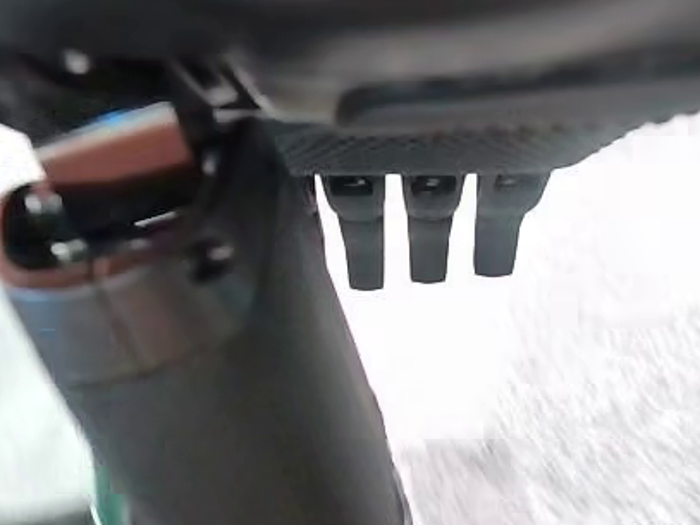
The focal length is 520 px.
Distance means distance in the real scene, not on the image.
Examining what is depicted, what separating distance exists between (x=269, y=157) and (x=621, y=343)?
49.4 cm

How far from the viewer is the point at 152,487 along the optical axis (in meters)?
0.069

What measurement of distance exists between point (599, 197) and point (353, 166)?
55.8cm

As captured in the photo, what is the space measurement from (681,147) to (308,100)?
2.085 feet

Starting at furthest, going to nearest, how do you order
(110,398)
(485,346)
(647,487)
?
1. (485,346)
2. (647,487)
3. (110,398)

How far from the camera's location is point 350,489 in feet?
0.252

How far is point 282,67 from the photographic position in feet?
0.181

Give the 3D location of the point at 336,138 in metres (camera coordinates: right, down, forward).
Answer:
(-0.002, -0.016, 0.071)

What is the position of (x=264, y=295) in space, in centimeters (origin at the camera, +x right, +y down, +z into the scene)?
(-1.0, 0.4, 6.2)

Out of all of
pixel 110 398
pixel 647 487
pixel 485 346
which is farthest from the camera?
pixel 485 346

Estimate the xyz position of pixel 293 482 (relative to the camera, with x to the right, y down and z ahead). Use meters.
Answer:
(-0.008, 0.031, 0.071)

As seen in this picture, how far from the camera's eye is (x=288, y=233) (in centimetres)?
6.5

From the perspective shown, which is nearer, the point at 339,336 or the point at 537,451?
the point at 339,336

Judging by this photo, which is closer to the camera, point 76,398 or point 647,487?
point 76,398

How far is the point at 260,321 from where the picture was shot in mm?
62

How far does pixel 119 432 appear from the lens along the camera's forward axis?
65 mm

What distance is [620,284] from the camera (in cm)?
50.1

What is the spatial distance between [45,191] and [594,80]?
0.201 feet

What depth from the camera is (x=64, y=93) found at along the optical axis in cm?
5.8

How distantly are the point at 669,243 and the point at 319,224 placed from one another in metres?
0.540

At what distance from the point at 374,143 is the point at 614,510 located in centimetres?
45.3

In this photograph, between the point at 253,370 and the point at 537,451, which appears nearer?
the point at 253,370

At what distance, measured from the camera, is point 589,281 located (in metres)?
0.512
